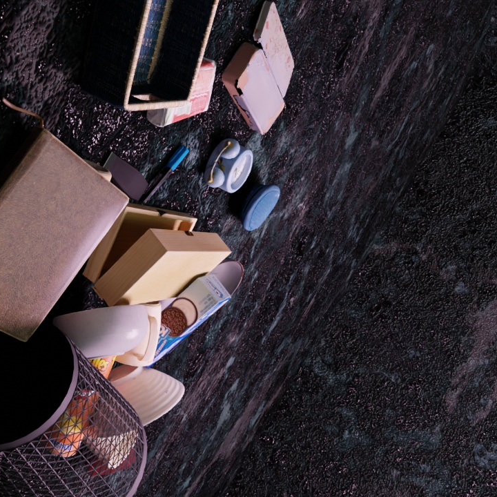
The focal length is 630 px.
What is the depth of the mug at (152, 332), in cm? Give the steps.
Opposite edges: (143, 303), (135, 366)
Physical size across the line of sight ≈ 10.4 cm
Size in pixels = √((143 − 135)² + (366 − 303)²) = 64 px
Depth = focal length × physical size / size in pixels = 630 × 10.4 / 64 = 102.4 cm
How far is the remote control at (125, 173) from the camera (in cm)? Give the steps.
Opposite edges: (106, 159), (144, 193)
Physical size across the line of sight ≈ 7.1 cm
Size in pixels = √((144 − 106)² + (193 − 159)²) = 51 px
Depth = focal length × physical size / size in pixels = 630 × 7.1 / 51 = 87.7 cm
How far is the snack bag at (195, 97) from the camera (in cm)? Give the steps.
Opposite edges: (151, 123), (216, 63)
Physical size across the line of sight ≈ 12.3 cm
Size in pixels = √((216 − 151)² + (123 − 63)²) = 88 px
Depth = focal length × physical size / size in pixels = 630 × 12.3 / 88 = 88.1 cm
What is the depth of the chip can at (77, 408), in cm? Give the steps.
Opposite edges: (111, 357), (55, 454)
Physical size across the line of sight ≈ 17.9 cm
Size in pixels = √((111 − 55)² + (454 − 357)²) = 112 px
Depth = focal length × physical size / size in pixels = 630 × 17.9 / 112 = 100.7 cm
